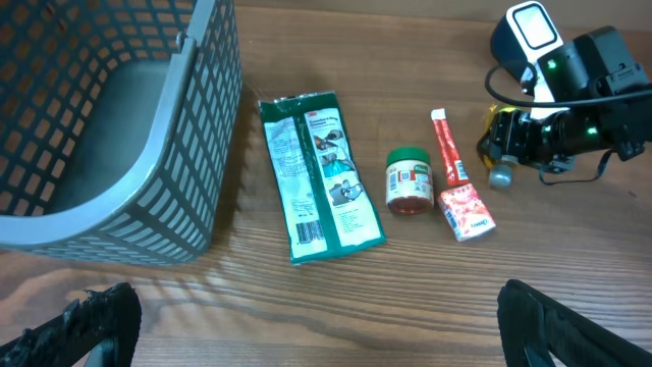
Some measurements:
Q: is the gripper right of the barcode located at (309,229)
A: yes
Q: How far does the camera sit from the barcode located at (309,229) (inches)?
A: 18.7 in
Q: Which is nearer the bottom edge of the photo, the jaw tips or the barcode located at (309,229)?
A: the jaw tips
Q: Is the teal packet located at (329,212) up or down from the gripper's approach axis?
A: down
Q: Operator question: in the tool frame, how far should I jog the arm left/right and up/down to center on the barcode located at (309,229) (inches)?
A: left by 1.0 in, down by 7.7 in
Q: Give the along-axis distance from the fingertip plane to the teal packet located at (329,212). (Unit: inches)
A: 13.7 in
